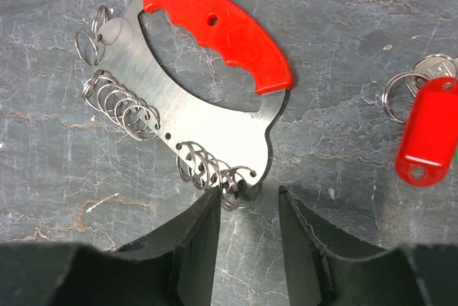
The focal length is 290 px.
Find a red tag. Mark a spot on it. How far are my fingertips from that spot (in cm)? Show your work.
Where the fingertips would meet: pixel (249, 192), depth ≈ 15.0 cm
Red tag: pixel (442, 105), depth ≈ 12.2 cm
Forward = object depth - fingertip depth = 12.2 - 15.0 = -2.8 cm
Right of the fingertips ≈ 8.3 cm
Down from the fingertips ≈ -4.0 cm
Total distance = sqrt(forward^2 + right^2 + down^2) = sqrt((-2.8)^2 + 8.3^2 + (-4.0)^2) = 9.6 cm
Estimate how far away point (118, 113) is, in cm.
19.3
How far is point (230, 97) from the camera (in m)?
0.163
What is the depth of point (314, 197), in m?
0.148
